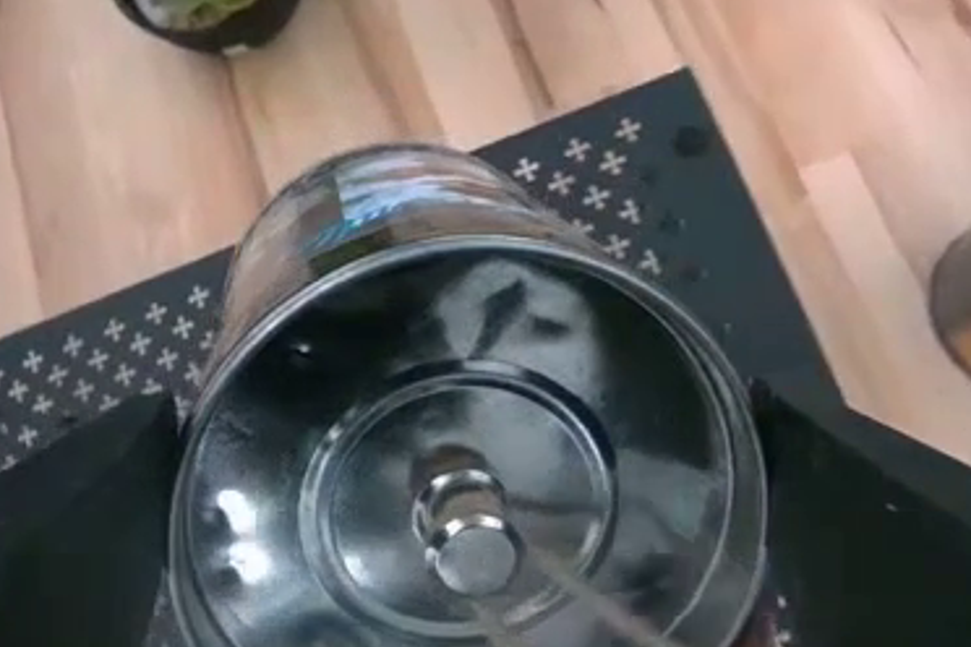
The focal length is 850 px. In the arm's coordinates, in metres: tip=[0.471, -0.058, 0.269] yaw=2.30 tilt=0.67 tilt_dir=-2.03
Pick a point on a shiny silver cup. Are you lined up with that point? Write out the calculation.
Shiny silver cup: at (458, 452)
Spot straight below the gripper: (454, 419)
Offset right in the image ≈ 0.002 m
Offset up in the image ≈ -0.004 m
Image right, in the arm's axes = (cos(yaw), sin(yaw)) = (cos(2.30), sin(2.30)) = (-0.666, 0.746)
Image up, in the arm's axes = (-sin(yaw), cos(yaw)) = (-0.746, -0.666)
Move = offset right · image right + offset up · image up = 0.002 · (-0.666, 0.746) + (-0.004) · (-0.746, -0.666) = (0.002, 0.004) m
Target = tip + move = (0.471, -0.058) + (0.002, 0.004) = (0.473, -0.054) m
Length of the move = √(0.002² + 0.004²) = 0.004 m
Lined up (within 0.02 m)? 0.004 < 0.02, so yes
